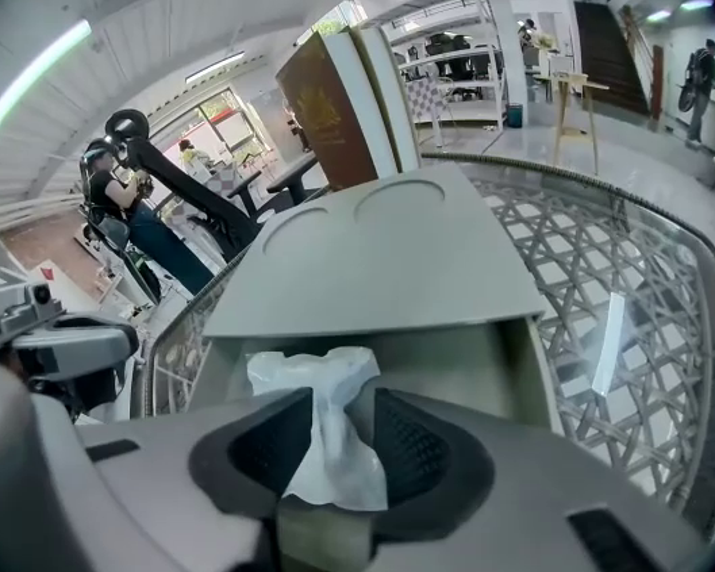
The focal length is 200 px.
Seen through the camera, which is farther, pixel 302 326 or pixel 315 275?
pixel 315 275

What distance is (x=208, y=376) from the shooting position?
0.14 m

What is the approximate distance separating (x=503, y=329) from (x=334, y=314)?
0.11 meters

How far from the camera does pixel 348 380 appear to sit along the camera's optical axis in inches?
4.09

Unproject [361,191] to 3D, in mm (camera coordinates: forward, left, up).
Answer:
(205, -5, 100)

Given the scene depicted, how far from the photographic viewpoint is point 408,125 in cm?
24.4

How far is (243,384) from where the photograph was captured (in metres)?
0.16

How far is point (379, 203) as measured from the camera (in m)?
0.18

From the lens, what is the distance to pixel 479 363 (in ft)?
0.38

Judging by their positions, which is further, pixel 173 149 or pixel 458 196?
pixel 173 149

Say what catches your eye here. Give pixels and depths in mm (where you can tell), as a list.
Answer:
- open beige box (468, 354): 121 mm
- crumpled white tissue (318, 409)

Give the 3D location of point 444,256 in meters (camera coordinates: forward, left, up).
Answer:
(0.117, -0.052, 0.018)

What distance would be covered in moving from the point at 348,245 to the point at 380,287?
0.173 ft

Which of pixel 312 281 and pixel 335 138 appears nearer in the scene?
pixel 312 281

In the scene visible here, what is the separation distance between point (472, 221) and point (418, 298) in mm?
71

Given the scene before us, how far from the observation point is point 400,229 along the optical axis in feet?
0.48

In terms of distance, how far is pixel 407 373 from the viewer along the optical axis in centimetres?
12.7

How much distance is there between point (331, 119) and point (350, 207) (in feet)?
0.48
